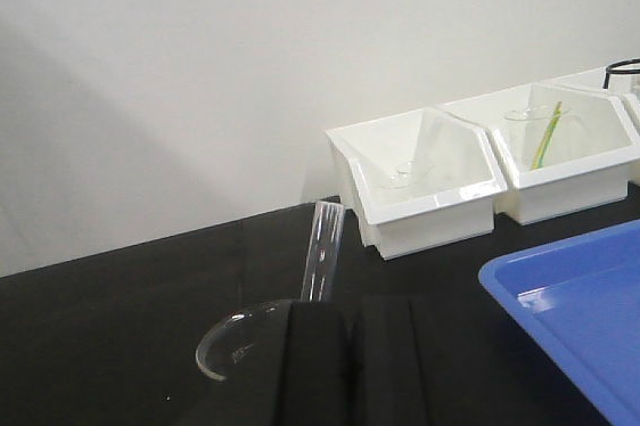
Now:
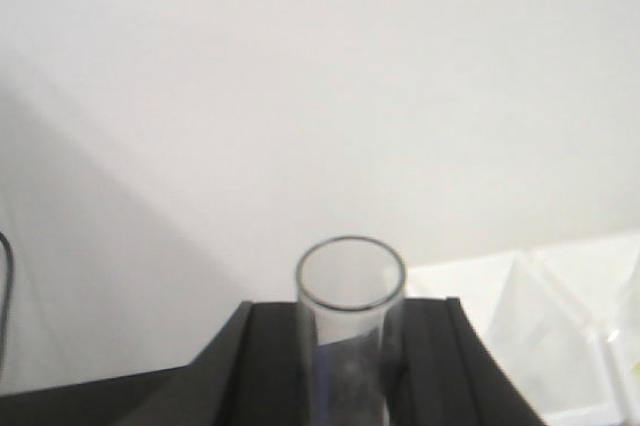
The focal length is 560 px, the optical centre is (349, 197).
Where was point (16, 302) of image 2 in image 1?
out of view
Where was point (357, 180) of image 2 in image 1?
[283, 55]
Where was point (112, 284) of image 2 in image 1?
[67, 169]
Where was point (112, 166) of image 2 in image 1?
[56, 54]
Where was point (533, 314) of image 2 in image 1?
[440, 143]
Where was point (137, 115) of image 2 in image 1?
[75, 3]
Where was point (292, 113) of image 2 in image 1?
out of view
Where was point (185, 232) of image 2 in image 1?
[130, 115]
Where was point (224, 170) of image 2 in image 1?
[161, 52]
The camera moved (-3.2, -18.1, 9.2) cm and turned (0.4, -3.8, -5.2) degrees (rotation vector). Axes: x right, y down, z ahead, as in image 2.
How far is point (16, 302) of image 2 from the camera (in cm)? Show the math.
Same point in image 1: out of view, so can't triangulate
Estimated depth ≈ 73.0 cm
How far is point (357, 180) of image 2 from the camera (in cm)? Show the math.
Same point in image 1: (283, 55)
Lens distortion: small
Without the rotation = (283, 55) rotated by (-0.4, 3.8, 5.2) degrees = (333, 56)
Shift in y = 56 - 180 = -124 px
Pixels from centre = 56 - 197 = -141 px
Depth = (focal length × move down - pixels from centre × move ahead) / shift = (560 × (-18.1) - (-141) × 9.2) / (-124) = (-10136 - (-1297.2)) / (-124) = -8838.8 / (-124) = 71.3 cm
